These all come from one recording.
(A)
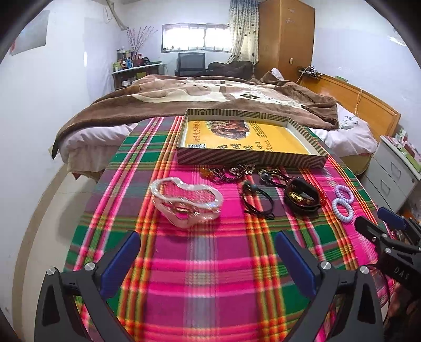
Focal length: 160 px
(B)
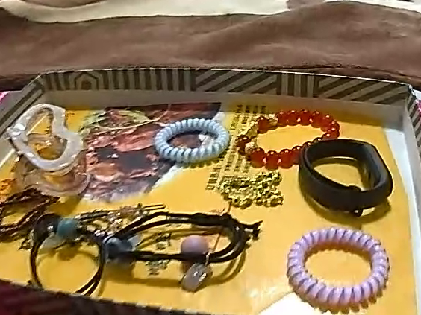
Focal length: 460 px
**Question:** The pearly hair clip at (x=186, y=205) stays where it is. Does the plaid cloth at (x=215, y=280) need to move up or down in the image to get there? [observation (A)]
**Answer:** up

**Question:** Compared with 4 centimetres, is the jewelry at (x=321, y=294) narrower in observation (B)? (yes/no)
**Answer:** no

